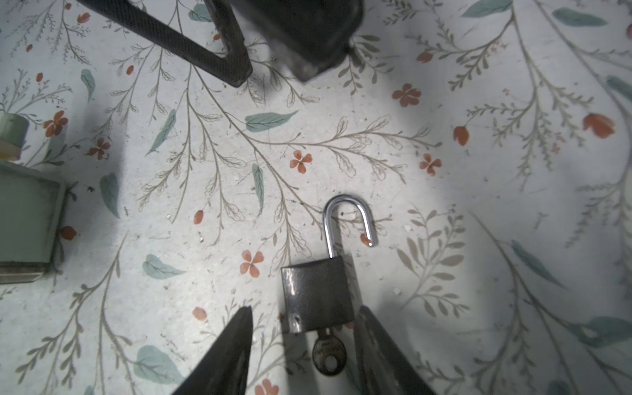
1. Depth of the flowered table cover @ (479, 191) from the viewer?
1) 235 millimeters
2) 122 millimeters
2)
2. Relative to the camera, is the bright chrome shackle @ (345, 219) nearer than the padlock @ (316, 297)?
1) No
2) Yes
1)
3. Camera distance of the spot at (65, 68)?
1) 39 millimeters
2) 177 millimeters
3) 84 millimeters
2)
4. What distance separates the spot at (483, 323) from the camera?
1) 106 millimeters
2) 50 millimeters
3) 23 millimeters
1)
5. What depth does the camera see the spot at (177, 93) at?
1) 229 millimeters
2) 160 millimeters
2)
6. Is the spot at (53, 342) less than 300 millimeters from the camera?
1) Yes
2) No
1)
